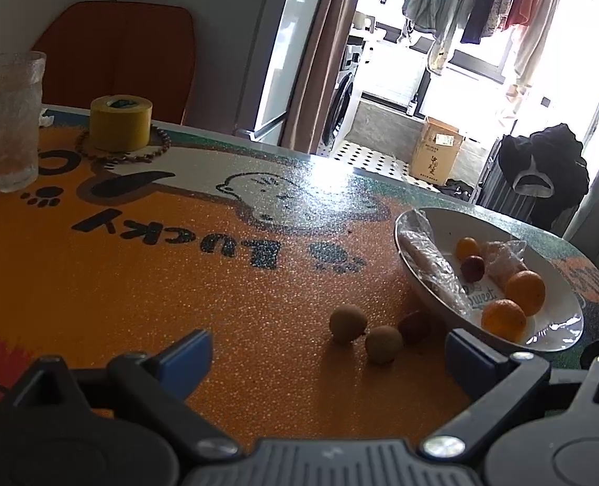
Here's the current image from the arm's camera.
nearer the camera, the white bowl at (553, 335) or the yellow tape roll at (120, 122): white bowl
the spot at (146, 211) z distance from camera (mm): 332
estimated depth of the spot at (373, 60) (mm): 2706
